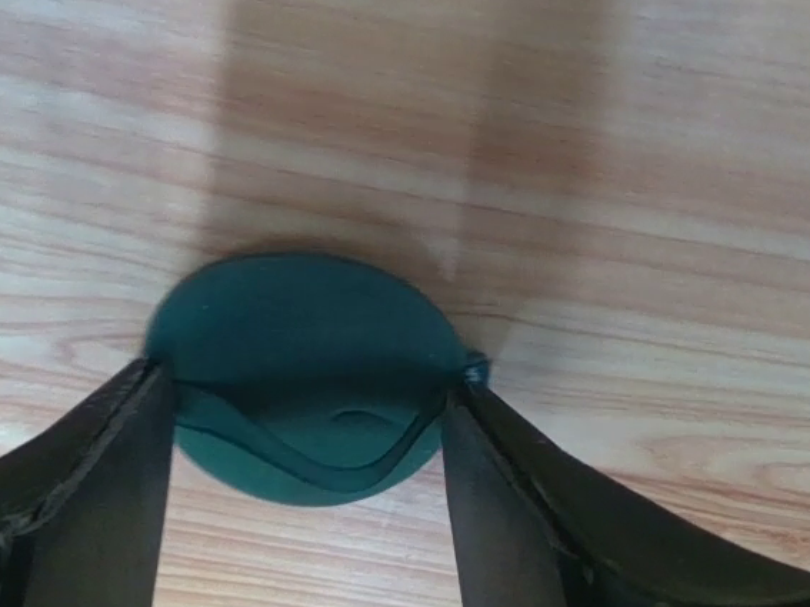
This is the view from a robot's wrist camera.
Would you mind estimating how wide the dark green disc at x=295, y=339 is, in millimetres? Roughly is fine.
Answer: 51
